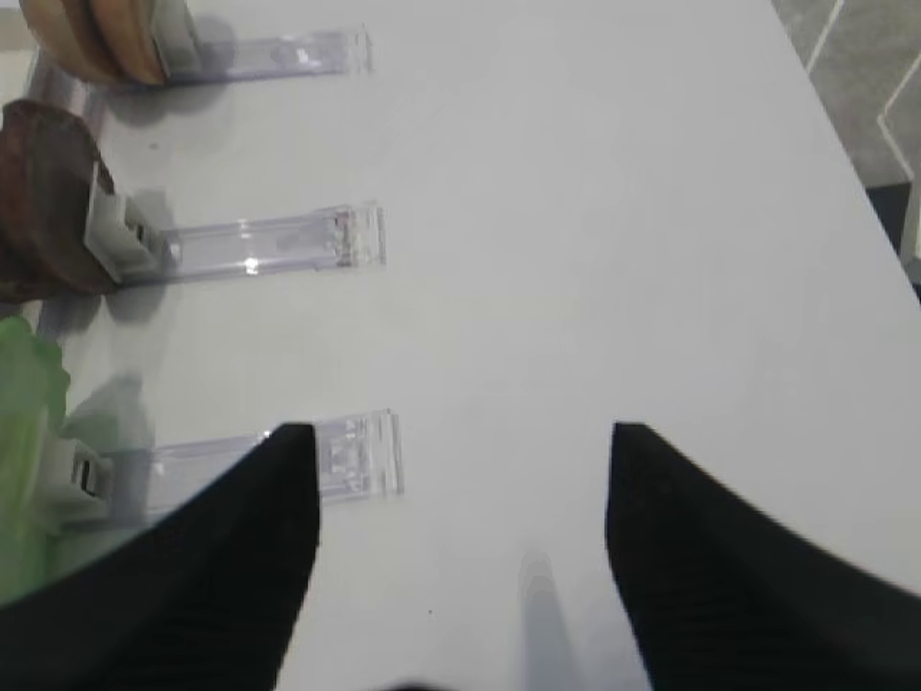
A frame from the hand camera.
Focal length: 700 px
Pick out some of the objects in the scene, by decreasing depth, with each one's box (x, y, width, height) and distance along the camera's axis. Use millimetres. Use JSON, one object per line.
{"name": "clear plastic rail", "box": [170, 29, 201, 56], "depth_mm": 461}
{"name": "clear plastic rail", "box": [125, 203, 261, 82], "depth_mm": 386}
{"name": "clear plastic rail", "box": [66, 410, 337, 123], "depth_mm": 323}
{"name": "brown wooden disc", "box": [0, 101, 115, 194], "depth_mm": 308}
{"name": "green plastic object", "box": [0, 317, 71, 289], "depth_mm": 283}

